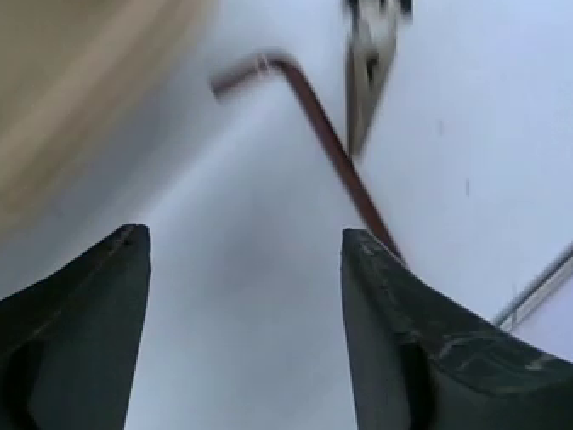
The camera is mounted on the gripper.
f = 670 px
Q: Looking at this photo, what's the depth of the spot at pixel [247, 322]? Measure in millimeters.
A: Roughly 334 mm from the viewpoint.
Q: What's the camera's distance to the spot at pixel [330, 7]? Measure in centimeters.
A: 30.3 cm.
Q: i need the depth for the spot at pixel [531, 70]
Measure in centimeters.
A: About 33.1 cm from the camera.
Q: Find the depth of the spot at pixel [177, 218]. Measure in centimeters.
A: It's about 31.4 cm away.
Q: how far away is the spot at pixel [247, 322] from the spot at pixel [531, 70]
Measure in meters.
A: approx 0.188 m
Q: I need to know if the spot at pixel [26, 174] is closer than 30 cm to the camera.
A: Yep
